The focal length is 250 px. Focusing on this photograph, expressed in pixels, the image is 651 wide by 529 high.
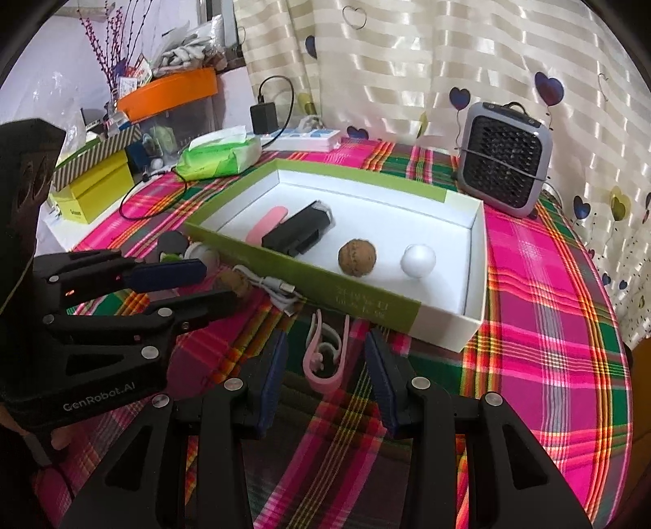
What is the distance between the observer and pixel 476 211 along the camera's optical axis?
20.9 cm

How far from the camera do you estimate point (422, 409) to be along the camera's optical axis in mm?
66

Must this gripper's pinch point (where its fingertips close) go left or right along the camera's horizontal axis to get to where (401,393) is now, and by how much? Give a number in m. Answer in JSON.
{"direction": "right", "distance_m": 0.024}

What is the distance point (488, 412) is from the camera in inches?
2.25

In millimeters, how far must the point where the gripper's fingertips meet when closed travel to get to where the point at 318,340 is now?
8

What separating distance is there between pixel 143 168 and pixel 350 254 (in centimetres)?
62.0

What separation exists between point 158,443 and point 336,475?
0.090 m

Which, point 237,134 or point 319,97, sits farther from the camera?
point 319,97

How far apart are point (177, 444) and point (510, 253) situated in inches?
11.28

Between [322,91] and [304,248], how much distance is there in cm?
39.3

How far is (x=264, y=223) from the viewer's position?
0.204m

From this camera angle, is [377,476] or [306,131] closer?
[377,476]

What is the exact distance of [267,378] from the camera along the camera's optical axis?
0.268ft

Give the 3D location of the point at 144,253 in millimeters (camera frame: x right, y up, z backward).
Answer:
(-204, 22, -229)

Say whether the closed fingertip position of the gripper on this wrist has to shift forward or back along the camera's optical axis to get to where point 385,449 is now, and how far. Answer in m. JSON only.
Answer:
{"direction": "back", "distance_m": 0.026}

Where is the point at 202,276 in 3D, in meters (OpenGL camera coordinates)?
(-0.085, -0.003, -0.161)

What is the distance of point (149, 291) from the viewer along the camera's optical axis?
132 mm

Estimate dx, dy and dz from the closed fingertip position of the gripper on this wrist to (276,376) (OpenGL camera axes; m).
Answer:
(-0.019, -0.003, 0.040)

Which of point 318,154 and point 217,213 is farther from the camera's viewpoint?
point 318,154

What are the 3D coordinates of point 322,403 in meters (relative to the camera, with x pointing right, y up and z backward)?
(-0.001, -0.071, -0.124)

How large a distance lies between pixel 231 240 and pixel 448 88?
1.394 ft

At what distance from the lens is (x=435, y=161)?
379 millimetres

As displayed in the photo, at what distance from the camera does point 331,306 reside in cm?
17.0

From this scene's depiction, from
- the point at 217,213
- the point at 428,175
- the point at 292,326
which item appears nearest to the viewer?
the point at 292,326

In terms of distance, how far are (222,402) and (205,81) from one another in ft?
2.111

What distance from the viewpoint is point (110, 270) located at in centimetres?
11.0

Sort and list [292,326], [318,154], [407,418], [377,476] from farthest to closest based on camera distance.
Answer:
[318,154], [292,326], [377,476], [407,418]
